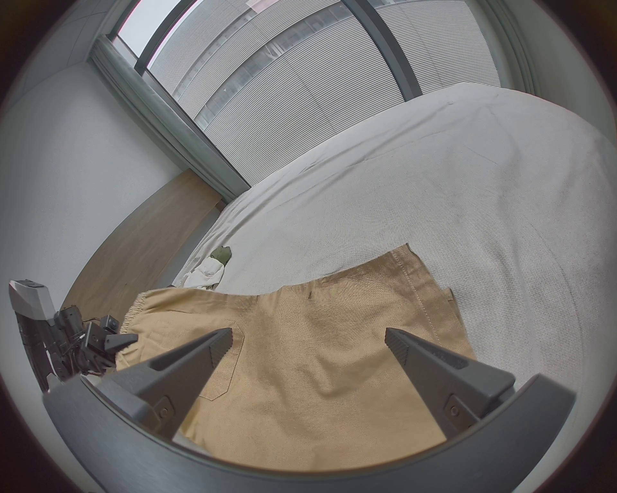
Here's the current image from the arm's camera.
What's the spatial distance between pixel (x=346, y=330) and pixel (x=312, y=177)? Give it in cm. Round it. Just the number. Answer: 47
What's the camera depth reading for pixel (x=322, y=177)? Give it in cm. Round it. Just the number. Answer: 46
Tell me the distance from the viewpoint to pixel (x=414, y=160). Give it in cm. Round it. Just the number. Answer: 27
